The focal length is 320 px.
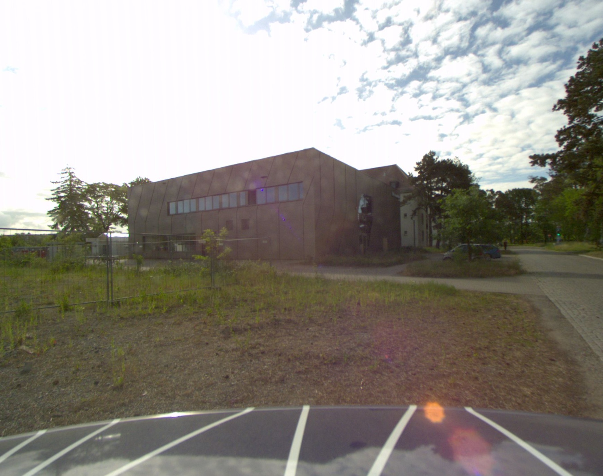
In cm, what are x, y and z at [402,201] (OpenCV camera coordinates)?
(1871, -670, 5832)

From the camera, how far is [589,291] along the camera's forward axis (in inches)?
379

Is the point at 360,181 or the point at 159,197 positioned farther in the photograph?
the point at 159,197

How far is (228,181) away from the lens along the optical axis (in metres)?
33.8

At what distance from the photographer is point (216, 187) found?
34792 millimetres

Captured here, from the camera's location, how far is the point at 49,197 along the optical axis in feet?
256

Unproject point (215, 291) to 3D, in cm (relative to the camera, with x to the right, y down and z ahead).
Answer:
(-293, 184, 1083)

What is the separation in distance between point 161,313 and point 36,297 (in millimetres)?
5832

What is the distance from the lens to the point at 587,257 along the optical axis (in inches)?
1004

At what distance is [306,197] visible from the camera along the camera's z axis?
28.4 metres

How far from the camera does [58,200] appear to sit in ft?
251

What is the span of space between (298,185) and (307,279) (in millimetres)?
18129

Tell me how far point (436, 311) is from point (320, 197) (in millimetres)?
21782

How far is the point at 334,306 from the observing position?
792 centimetres

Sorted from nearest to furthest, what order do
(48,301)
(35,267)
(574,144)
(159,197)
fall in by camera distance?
(48,301), (35,267), (574,144), (159,197)

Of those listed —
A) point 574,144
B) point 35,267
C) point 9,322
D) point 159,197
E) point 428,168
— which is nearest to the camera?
point 9,322

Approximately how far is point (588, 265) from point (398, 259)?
11.0 metres

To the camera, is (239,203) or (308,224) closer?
(308,224)

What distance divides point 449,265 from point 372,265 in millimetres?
5813

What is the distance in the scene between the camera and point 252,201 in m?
36.6

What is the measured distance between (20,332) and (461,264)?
15988 mm

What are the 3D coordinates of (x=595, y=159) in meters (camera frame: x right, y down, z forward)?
(27.13, -7.21, 28.94)

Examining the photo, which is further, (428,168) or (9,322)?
(428,168)
